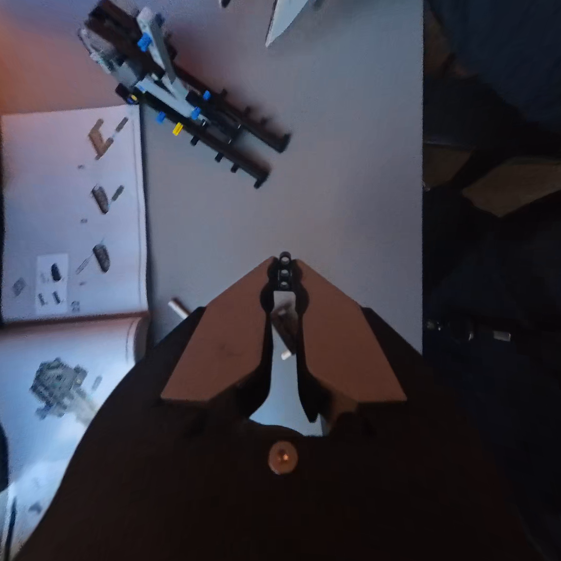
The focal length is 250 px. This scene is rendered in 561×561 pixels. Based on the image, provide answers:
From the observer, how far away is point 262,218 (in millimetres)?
231

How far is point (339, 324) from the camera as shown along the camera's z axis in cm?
8.7

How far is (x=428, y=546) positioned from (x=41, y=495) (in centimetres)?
32.1

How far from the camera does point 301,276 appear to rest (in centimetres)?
11.8

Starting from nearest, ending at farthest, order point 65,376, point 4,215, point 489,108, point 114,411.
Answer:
1. point 114,411
2. point 65,376
3. point 4,215
4. point 489,108

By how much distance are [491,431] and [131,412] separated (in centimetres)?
32.5

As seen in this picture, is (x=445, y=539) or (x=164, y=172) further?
(x=164, y=172)

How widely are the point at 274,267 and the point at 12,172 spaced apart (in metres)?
0.28

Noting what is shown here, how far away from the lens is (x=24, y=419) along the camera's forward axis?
21.1 cm

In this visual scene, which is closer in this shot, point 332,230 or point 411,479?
point 411,479

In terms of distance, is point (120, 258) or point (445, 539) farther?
point (120, 258)

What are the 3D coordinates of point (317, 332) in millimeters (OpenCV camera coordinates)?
(13, 18, 84)

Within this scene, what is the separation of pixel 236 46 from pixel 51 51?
0.17 metres

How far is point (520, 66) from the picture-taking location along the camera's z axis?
0.24 meters

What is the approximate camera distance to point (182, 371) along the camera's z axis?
0.07 m

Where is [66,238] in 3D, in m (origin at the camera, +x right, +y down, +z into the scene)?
(-0.191, -0.038, 0.230)

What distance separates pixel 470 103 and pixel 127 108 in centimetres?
38.5

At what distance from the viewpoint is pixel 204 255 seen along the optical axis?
0.23 metres

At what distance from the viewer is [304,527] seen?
4.1cm

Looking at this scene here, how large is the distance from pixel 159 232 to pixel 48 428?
188mm

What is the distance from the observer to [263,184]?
23.3 centimetres

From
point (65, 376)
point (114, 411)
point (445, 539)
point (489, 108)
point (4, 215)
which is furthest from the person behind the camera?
point (489, 108)

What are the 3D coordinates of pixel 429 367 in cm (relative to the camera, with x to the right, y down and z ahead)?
(4.4, 2.5, 7.1)
